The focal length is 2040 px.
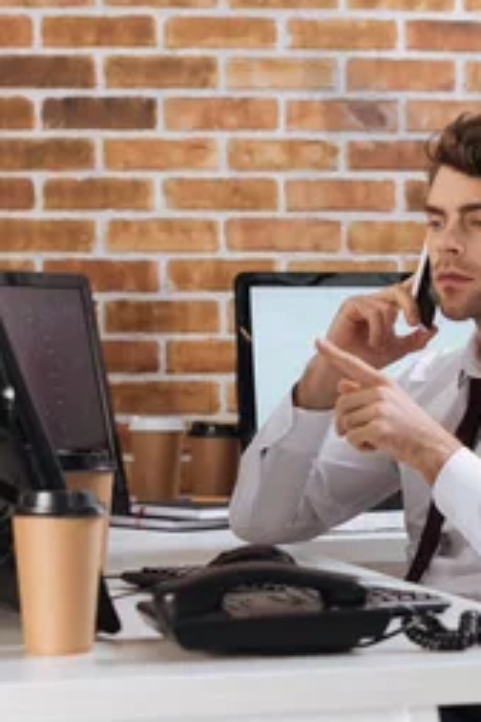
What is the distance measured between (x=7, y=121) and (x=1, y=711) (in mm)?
2099

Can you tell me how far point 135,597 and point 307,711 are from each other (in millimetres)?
524

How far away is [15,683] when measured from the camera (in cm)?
164

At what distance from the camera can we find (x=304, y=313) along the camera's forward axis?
336cm

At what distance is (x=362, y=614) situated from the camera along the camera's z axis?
1787 millimetres

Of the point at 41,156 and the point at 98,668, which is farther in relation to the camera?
the point at 41,156

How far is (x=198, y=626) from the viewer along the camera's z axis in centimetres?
177

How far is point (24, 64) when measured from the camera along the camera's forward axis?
11.8 feet

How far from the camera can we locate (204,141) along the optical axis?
11.9 ft

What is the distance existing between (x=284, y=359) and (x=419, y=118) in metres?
0.60

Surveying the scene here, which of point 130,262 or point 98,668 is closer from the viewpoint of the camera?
point 98,668

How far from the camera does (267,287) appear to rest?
335 cm

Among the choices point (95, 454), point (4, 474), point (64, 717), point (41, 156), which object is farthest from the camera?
point (41, 156)

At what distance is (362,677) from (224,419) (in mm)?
1927

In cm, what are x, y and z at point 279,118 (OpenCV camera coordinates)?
(7, -43, 363)

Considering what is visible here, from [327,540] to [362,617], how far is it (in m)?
1.27

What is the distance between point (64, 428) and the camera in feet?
10.3

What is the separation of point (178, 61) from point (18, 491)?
179cm

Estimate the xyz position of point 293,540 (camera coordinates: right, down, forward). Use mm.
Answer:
(74, 251, 2852)

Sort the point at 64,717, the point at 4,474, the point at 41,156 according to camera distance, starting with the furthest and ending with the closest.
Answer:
the point at 41,156
the point at 4,474
the point at 64,717

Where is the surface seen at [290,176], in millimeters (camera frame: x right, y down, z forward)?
(89, -328, 3636)

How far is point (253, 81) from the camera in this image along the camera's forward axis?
363cm

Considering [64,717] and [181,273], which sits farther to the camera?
[181,273]
